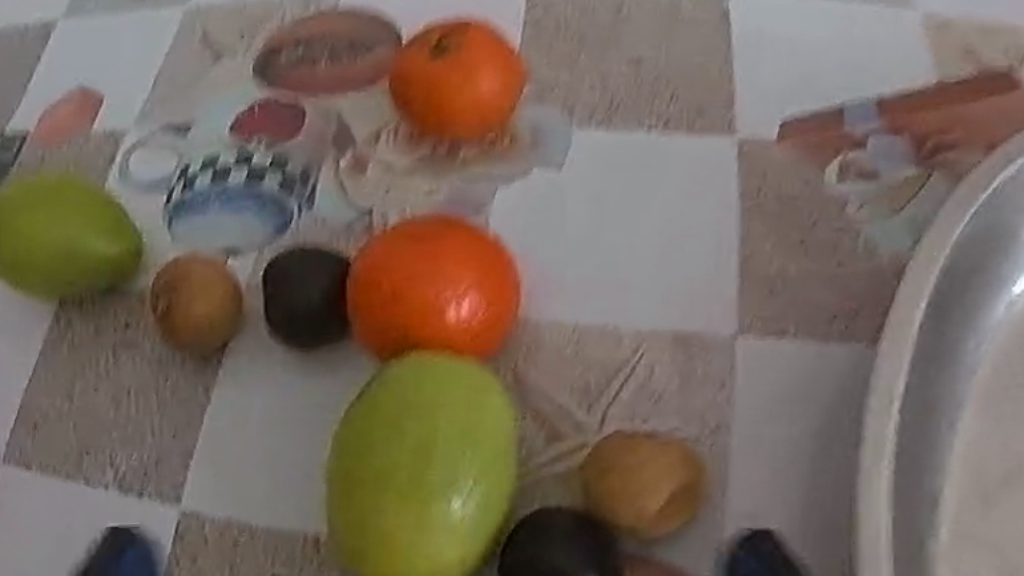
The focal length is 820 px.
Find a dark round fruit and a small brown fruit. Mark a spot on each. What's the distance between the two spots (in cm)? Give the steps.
Dark round fruit: pixel (559, 567), depth ≈ 15.3 cm
Small brown fruit: pixel (640, 483), depth ≈ 15.7 cm
Offset across the image ≈ 2.3 cm
Depth offset = 15.7 - 15.3 = 0.4 cm
Total distance = √(offset across the image² + depth offset²) = √(2.3² + 0.4²) = 2.3 cm
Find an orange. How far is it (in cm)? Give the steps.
Pixel: (426, 278)
Edges: (347, 289), (519, 284)
Apparent size = √((519 - 347)² + (289 - 284)²) = 172 px
Physical size ≈ 3.9 cm
Depth = focal length · physical size / apparent size = 820 · 3.9 / 172 = 18.6 cm
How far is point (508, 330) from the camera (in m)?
0.189
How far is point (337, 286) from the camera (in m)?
0.201
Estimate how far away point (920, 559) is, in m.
0.147
